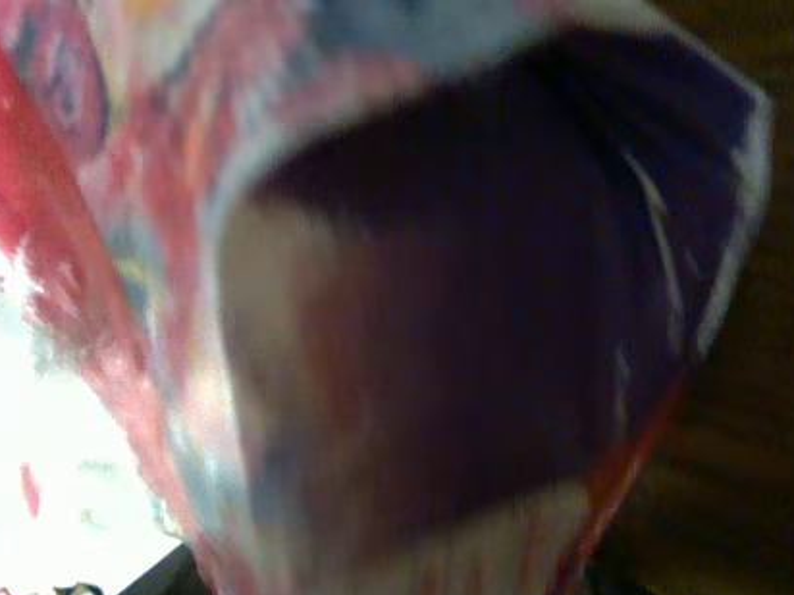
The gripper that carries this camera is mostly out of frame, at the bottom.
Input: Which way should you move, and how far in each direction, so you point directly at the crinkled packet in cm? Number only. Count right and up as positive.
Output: -0.4, 5.4
